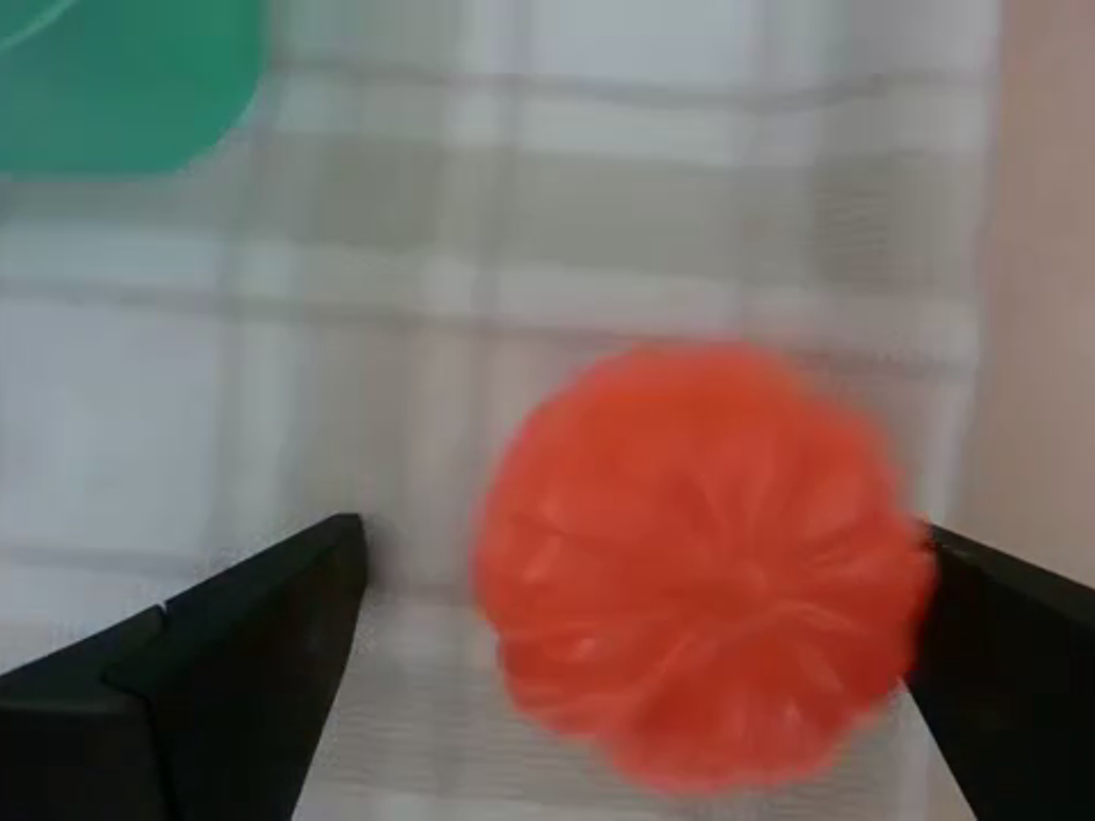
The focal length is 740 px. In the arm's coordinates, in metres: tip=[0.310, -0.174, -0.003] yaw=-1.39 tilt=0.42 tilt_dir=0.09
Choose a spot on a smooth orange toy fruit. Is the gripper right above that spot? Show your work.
Smooth orange toy fruit: pixel (701, 568)
Going straight down, the gripper lands at: (597, 547)
Error right in the picture ≈ 0.005 m
Error up in the picture ≈ 0.002 m
Picture right, in the arm's axes = (cos(yaw), sin(yaw)) = (cos(-1.39), sin(-1.39)) = (0.180, -0.984)
Picture up, in the arm's axes = (-sin(yaw), cos(yaw)) = (0.984, 0.180)
Move = error right × picture right + error up × picture up = 0.005 × (0.180, -0.984) + 0.002 × (0.984, 0.180) = (0.003, -0.005) m
New position = tip + move = (0.310, -0.174) + (0.003, -0.005) = (0.313, -0.179) m
Distance to move = √(0.003² + (-0.005)²) = 0.006 m
Lined up (within 0.02 m)? 0.006 < 0.02, so yes
